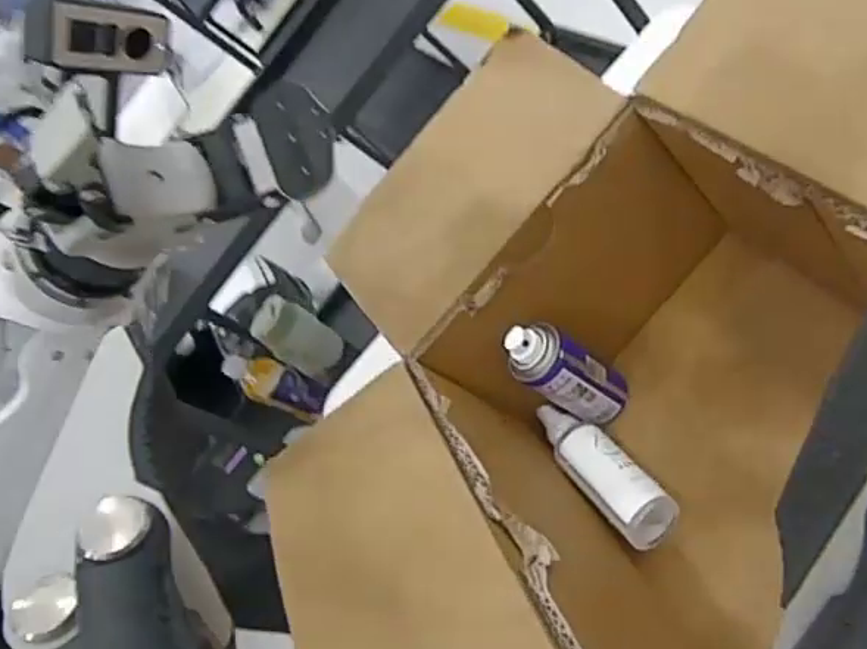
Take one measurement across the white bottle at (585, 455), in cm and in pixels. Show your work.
Actual span ≈ 12.3 cm
Endpoints: (538, 408), (664, 535)
Span in pixels = √((664 - 538)² + (535 - 408)²) = 179 px
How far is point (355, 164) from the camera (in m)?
1.965
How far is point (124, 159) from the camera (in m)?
0.329
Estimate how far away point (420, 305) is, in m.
0.477
